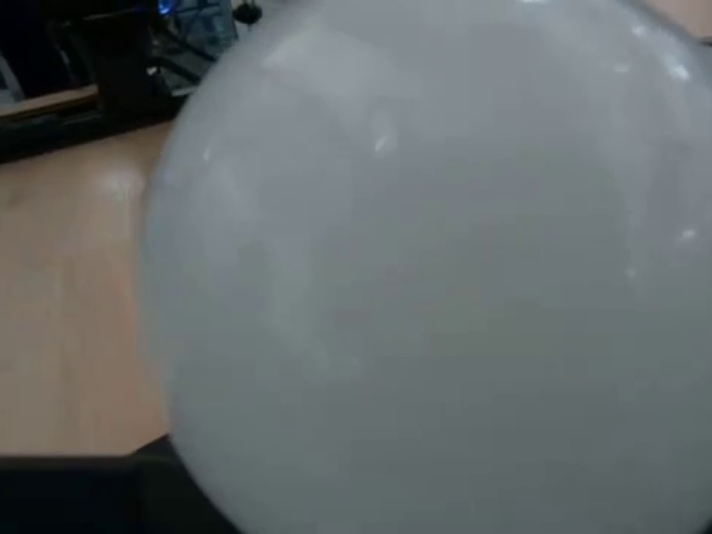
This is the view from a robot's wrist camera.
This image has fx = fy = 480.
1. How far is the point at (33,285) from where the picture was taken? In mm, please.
Around 291 millimeters
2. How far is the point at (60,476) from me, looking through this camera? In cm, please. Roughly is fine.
Around 4 centimeters
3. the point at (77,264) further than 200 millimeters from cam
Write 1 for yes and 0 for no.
1
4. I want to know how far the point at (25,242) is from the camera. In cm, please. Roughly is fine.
Around 33 centimeters
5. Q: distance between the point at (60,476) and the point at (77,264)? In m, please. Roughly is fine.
Around 0.30 meters
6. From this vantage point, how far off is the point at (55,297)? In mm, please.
Around 280 millimeters
